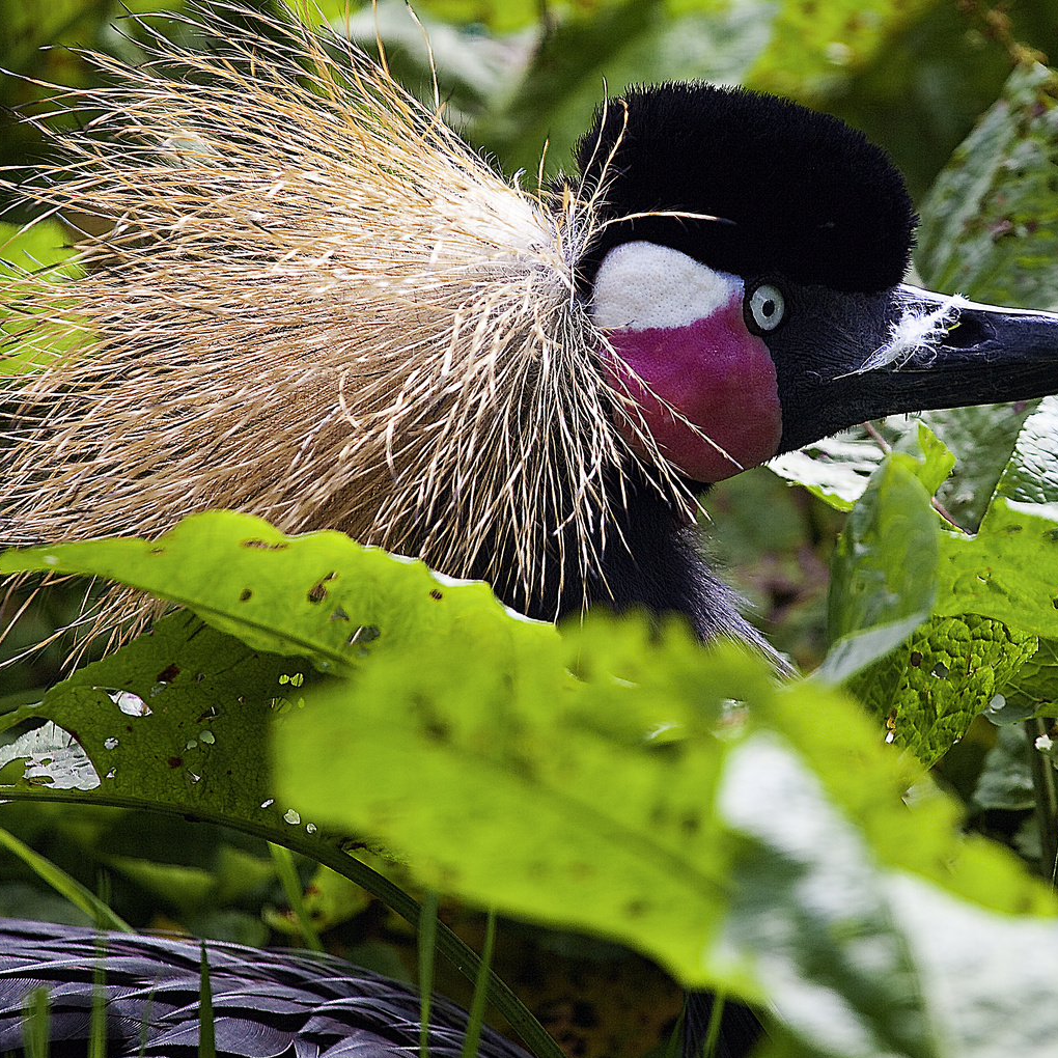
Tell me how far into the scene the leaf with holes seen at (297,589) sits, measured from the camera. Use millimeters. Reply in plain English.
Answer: In camera coordinates, the leaf with holes seen at (297,589) has a depth of 344 millimeters.
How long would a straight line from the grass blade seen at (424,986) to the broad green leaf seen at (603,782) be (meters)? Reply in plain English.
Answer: The 3D distance between the grass blade seen at (424,986) and the broad green leaf seen at (603,782) comes to 0.084 meters.
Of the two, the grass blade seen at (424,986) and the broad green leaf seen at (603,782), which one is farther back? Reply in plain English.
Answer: Comparing how far the grass blade seen at (424,986) and the broad green leaf seen at (603,782) are from the camera, the farther is the grass blade.
